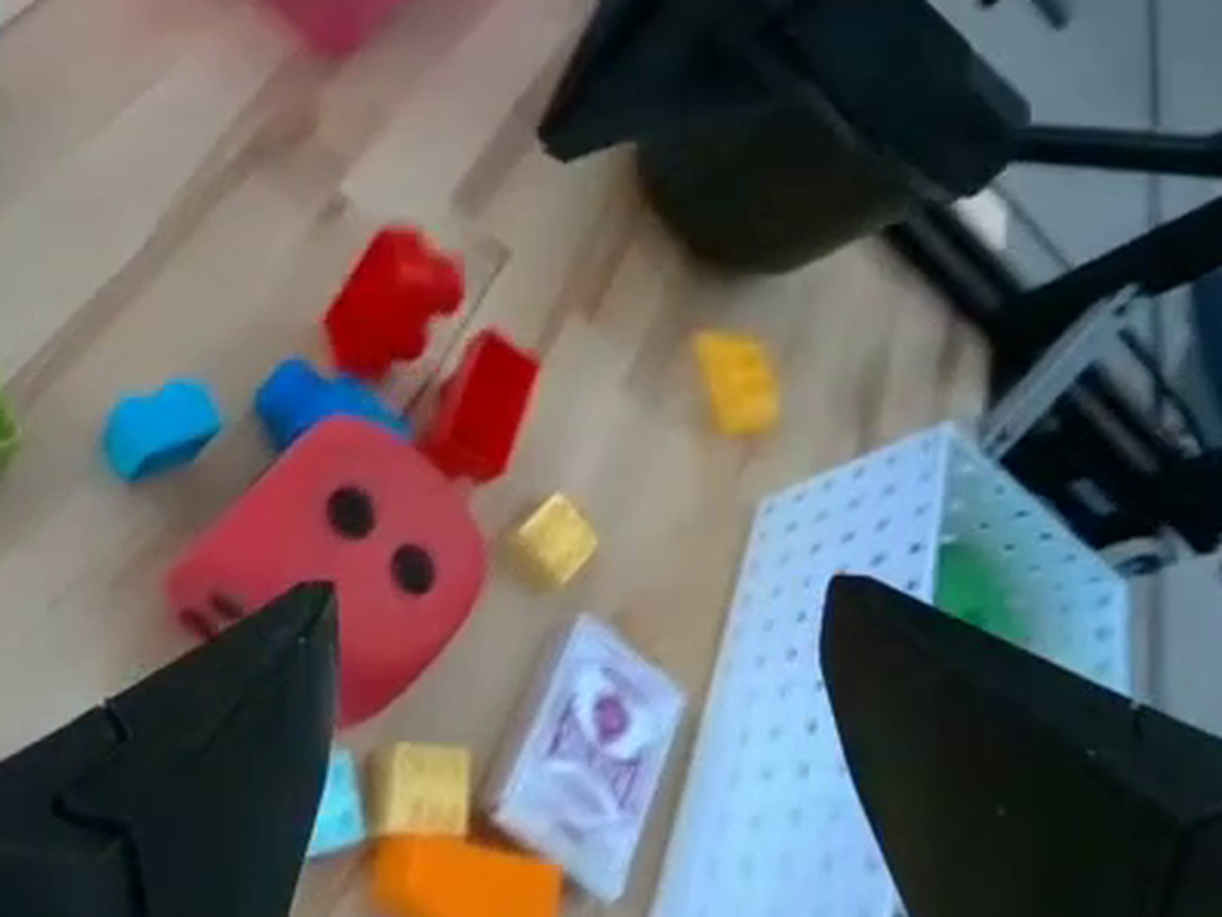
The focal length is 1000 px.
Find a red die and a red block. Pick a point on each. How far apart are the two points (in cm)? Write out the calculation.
Red die: at (355, 521), depth ~ 32.1 cm
Red block: at (404, 284), depth ~ 41.2 cm
Difference across the image ~ 9.1 cm
Depth difference = 41.2 - 32.1 = 9.1 cm
Straight-line distance = sqrt(difference across the image**2 + depth difference**2) = sqrt(9.1**2 + 9.1**2) = 12.9 cm
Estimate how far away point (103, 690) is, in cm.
33.7
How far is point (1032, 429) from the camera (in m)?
0.799
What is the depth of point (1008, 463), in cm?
80.9
